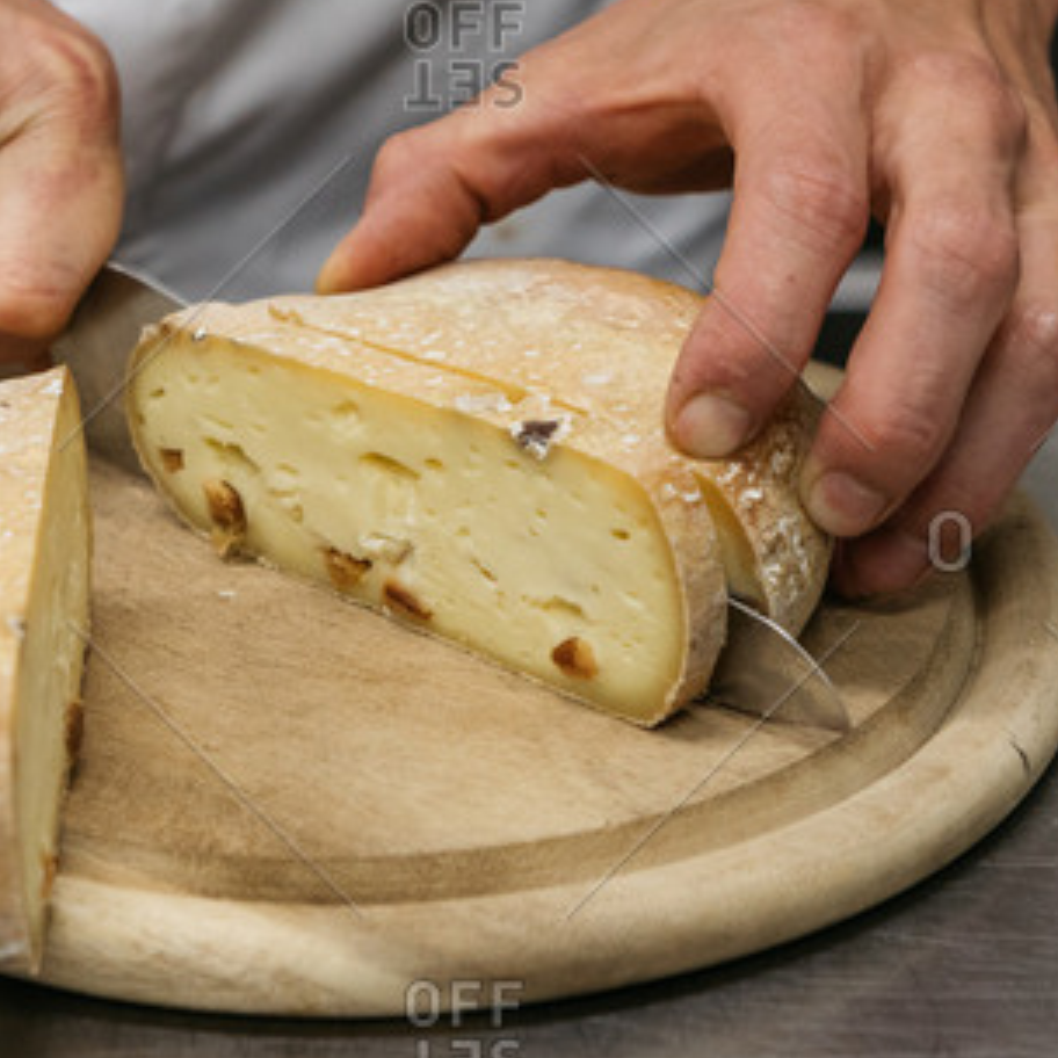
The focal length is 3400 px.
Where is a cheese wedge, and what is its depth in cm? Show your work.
Pixel: (482, 471)
Endpoints: (133, 360), (823, 575)
Apparent span = sqrt((823 - 133)**2 + (575 - 360)**2) = 723 px
Actual span ~ 14.8 cm
Depth = focal length * actual span / apparent span = 3400 * 14.8 / 723 = 69.6 cm
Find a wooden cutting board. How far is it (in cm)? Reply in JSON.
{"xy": [461, 777], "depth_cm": 64.1}
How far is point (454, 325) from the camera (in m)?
0.71
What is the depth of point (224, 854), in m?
0.61
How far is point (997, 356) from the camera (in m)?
0.68
